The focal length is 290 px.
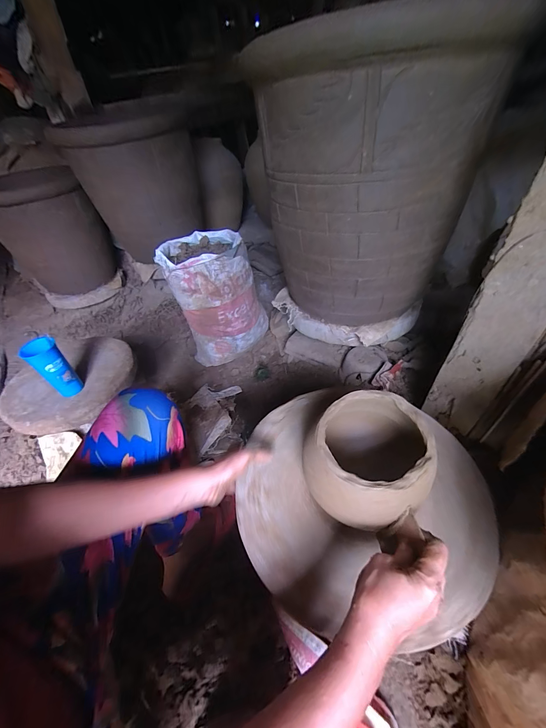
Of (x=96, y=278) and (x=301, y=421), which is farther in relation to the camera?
(x=96, y=278)

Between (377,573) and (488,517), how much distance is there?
23.1cm

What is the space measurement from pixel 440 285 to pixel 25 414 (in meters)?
1.256

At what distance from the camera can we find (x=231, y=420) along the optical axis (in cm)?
87.8

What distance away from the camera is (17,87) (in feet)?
3.445

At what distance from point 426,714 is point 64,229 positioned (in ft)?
5.313

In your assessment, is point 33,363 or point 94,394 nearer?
point 33,363

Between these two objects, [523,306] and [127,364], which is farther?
[127,364]

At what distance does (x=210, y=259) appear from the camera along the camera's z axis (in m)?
0.860

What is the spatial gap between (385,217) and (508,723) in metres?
0.683

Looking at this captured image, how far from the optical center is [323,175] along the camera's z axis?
18.98 inches

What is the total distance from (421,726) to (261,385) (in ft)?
2.469

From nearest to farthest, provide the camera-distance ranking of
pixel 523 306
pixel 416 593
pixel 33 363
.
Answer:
pixel 416 593
pixel 523 306
pixel 33 363

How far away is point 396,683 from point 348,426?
1.205 feet

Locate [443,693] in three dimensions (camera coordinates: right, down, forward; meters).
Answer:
(0.230, 0.446, 0.392)

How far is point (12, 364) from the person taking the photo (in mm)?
1319

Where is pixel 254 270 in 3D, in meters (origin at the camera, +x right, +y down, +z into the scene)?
(-0.082, -0.425, 1.320)

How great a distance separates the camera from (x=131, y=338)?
1.285 metres

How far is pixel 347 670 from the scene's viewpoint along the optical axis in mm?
215

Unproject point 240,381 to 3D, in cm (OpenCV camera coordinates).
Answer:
(-11.7, 6.4, 104.3)

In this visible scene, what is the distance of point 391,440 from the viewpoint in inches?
17.03

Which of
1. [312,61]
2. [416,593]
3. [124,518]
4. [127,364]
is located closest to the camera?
[416,593]

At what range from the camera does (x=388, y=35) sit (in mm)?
357
